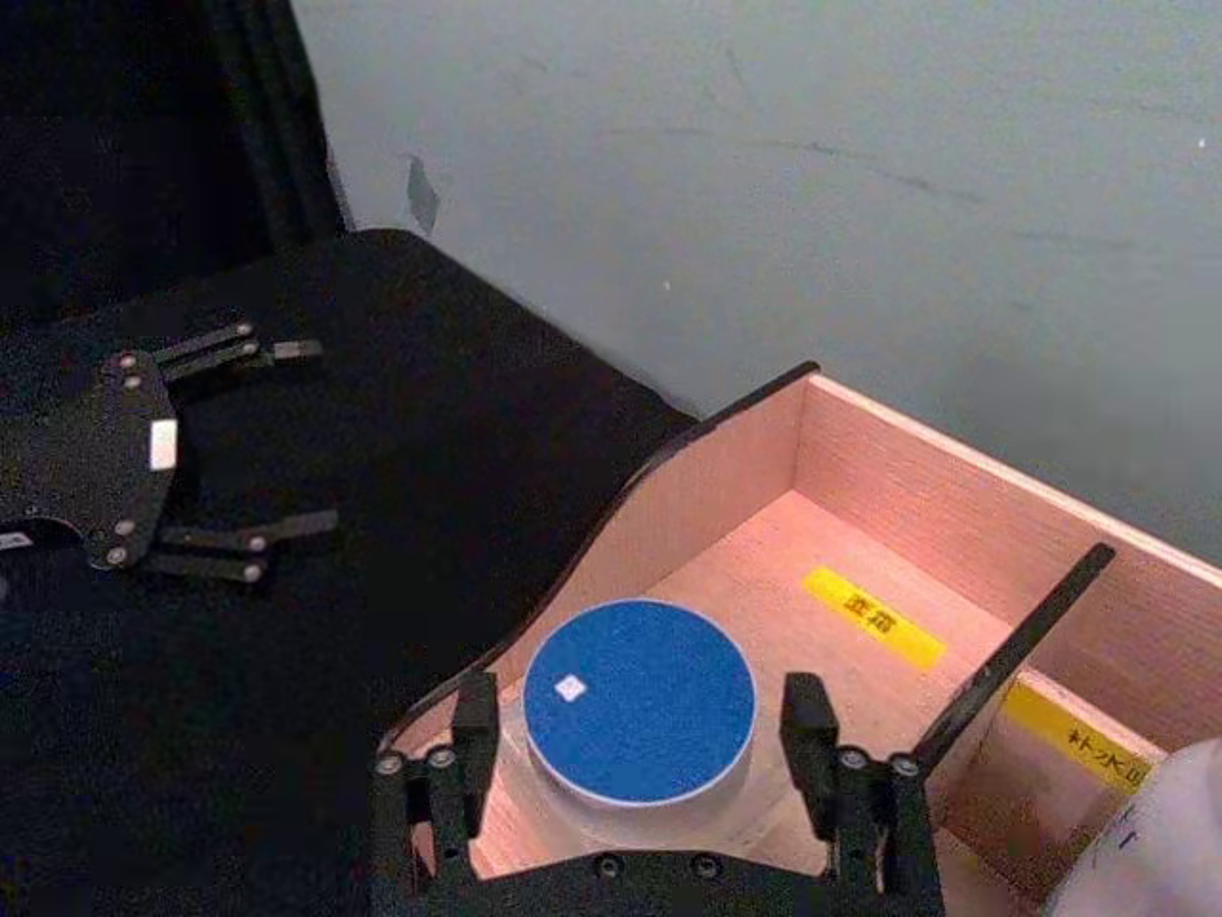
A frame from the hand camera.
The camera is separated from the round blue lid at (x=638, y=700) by 15 cm.
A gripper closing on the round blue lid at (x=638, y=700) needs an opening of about 5 cm.
